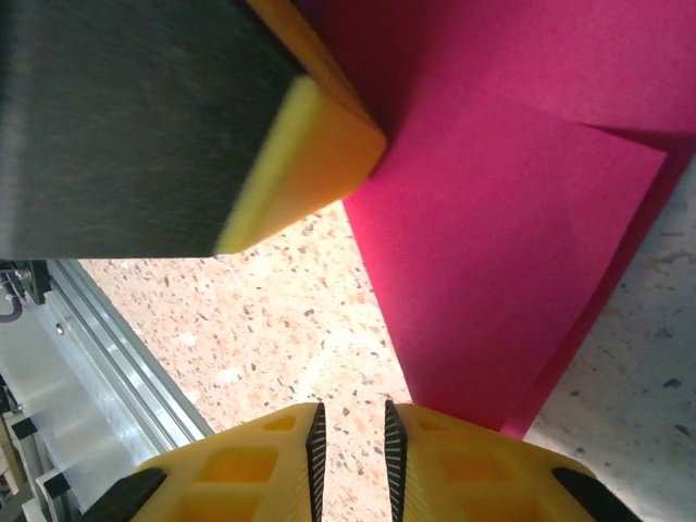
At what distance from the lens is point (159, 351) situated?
0.743ft

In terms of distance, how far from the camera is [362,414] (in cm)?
13.2

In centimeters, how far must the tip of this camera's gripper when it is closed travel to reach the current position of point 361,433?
4.6

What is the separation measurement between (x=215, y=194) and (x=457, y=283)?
0.053 meters

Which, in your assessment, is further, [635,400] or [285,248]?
[285,248]

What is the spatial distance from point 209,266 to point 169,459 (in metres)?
0.107

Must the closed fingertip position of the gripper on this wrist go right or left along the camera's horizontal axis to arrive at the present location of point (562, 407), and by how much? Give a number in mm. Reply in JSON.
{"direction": "right", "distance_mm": 43}

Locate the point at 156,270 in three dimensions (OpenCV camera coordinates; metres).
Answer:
(-0.090, 0.002, 0.197)

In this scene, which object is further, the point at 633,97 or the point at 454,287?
the point at 454,287

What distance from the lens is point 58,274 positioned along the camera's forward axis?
312mm

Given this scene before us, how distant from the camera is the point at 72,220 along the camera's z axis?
64 mm

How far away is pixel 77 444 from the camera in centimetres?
47.2

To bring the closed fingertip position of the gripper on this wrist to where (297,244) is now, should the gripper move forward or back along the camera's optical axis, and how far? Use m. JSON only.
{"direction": "forward", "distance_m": 0.034}

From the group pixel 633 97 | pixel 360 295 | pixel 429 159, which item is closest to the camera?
pixel 633 97

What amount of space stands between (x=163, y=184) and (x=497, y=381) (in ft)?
0.253

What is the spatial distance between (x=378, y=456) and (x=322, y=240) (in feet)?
0.230

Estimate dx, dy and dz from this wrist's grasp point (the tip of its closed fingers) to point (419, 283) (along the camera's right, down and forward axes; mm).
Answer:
(15, -30, 6)

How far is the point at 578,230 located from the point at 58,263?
0.339 m

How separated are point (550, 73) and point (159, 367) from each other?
0.236 metres

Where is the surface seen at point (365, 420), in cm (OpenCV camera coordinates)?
(0.5, 4.8, 13.2)

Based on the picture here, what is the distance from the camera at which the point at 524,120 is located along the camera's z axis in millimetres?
75

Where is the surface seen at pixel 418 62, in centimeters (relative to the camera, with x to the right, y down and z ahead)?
(1.4, -4.1, 8.5)

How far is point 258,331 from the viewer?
15.6 centimetres

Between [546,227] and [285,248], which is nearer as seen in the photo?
[546,227]

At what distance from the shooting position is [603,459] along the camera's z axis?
0.086 meters

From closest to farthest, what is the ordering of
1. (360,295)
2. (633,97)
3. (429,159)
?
1. (633,97)
2. (429,159)
3. (360,295)

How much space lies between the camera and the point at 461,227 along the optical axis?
88 mm
